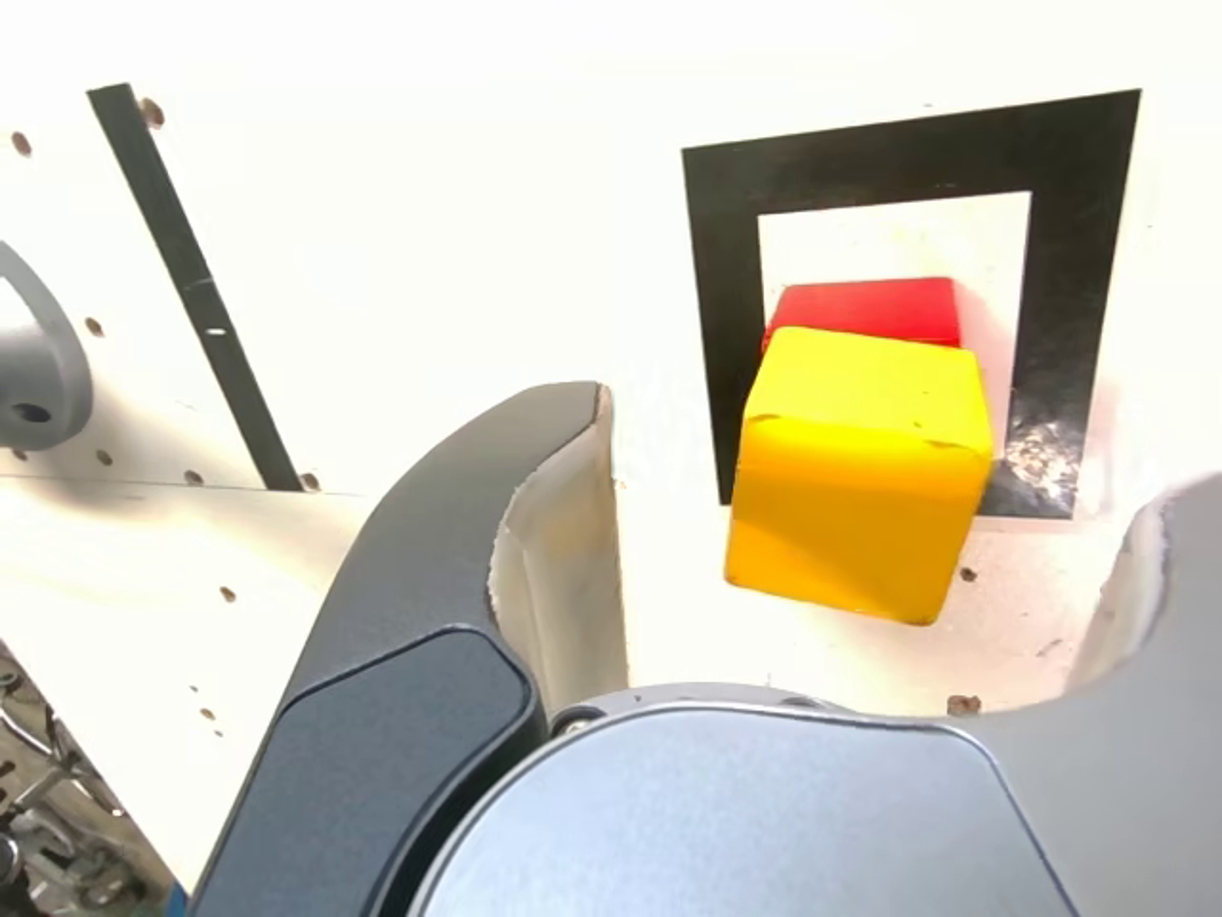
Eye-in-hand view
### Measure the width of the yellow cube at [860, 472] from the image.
39 millimetres

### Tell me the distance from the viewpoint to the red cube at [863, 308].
173 millimetres

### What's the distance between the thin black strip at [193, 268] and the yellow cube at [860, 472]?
241 millimetres

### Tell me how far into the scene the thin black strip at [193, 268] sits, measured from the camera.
259 millimetres

